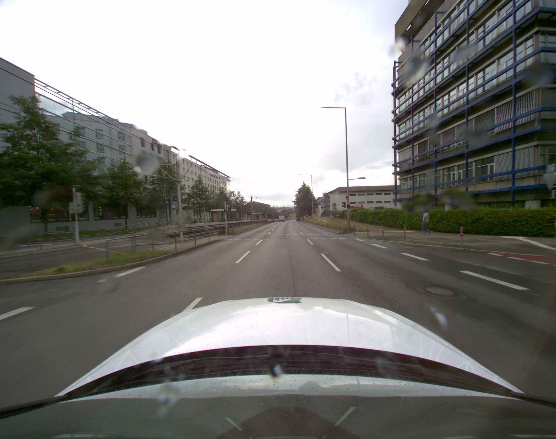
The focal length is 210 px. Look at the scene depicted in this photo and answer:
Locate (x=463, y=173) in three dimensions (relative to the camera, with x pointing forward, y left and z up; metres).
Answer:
(20.14, -17.57, 4.30)

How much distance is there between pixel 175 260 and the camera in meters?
7.82

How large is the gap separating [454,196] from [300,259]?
866 inches

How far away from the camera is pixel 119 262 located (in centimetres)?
686

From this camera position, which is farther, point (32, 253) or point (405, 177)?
point (405, 177)

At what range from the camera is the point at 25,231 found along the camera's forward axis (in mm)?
28713

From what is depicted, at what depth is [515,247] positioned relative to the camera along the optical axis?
908 cm

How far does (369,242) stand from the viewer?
473 inches

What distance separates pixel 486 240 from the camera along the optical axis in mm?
10886

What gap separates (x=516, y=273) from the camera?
5.35 metres

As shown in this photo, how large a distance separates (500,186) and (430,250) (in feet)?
46.4

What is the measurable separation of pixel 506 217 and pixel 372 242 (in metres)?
8.52

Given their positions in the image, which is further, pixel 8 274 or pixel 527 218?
pixel 527 218

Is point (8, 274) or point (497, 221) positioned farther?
point (497, 221)

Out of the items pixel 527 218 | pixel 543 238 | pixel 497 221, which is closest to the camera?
pixel 543 238

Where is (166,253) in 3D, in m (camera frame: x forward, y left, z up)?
(8.53, 4.71, -1.42)

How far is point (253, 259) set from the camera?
25.5ft

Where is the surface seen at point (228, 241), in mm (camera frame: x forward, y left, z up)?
(13865, 3586, -1546)

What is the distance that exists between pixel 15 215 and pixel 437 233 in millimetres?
48120

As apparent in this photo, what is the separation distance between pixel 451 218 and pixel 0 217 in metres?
49.5

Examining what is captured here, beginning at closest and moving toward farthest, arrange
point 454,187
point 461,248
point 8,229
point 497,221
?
point 461,248 < point 497,221 < point 454,187 < point 8,229

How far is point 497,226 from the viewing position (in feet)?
43.7

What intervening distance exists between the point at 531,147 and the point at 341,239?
15.1m
